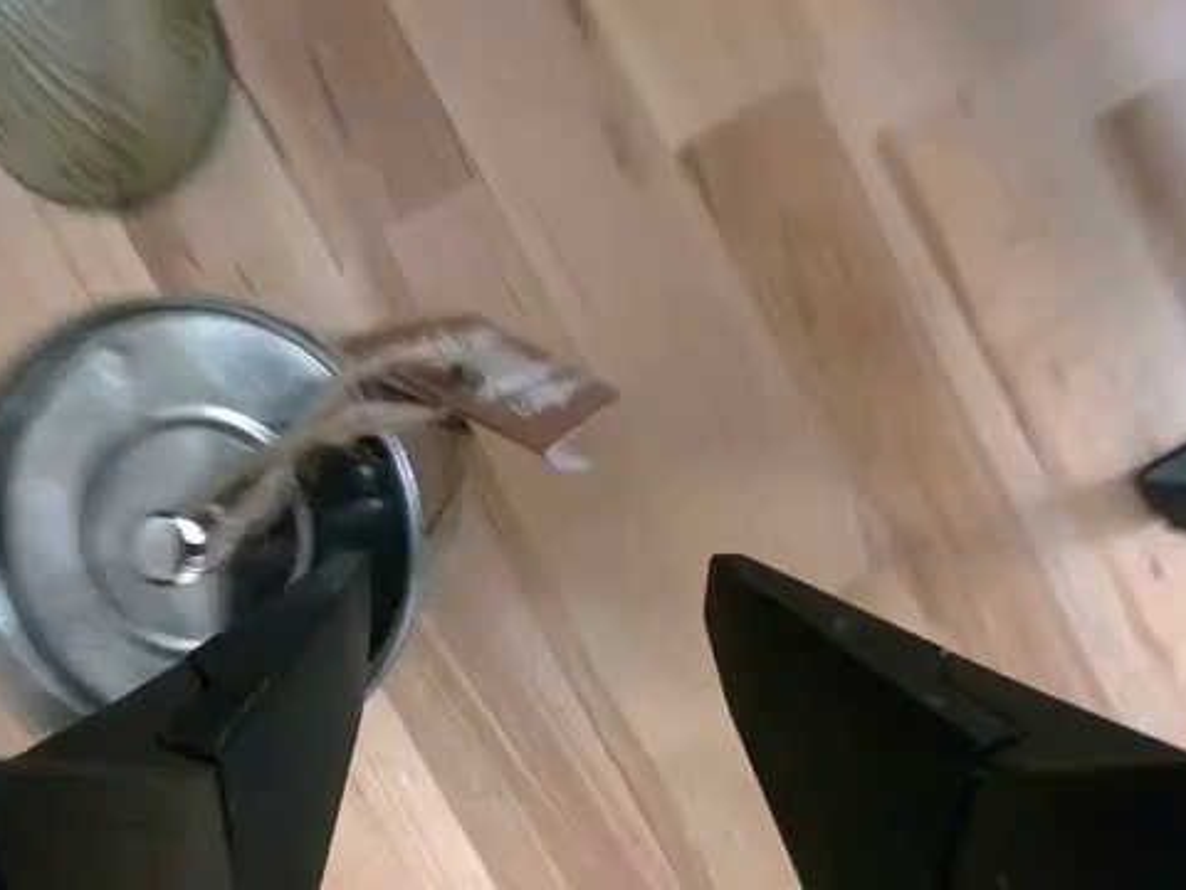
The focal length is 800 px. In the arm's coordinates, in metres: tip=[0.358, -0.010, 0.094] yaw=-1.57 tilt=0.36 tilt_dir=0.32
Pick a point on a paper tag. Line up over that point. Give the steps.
Paper tag: at (515, 391)
Spot straight below the gripper: (565, 512)
Gap right in the picture ≈ -0.007 m
Gap up in the picture ≈ 0.028 m
Picture right, in the arm's axes = (cos(yaw), sin(yaw)) = (cos(-1.57), sin(-1.57)) = (0.001, -1.000)
Picture up, in the arm's axes = (-sin(yaw), cos(yaw)) = (1.000, 0.001)
Move = gap right · picture right + gap up · picture up = -0.007 · (0.001, -1.000) + 0.028 · (1.000, 0.001) = (0.028, 0.007) m
New position = tip + move = (0.358, -0.010) + (0.028, 0.007) = (0.386, -0.003) m
Length of the move = √(0.028² + 0.007²) = 0.029 m
Already lined up (within 0.02 m)? 0.029 ≥ 0.02, so no
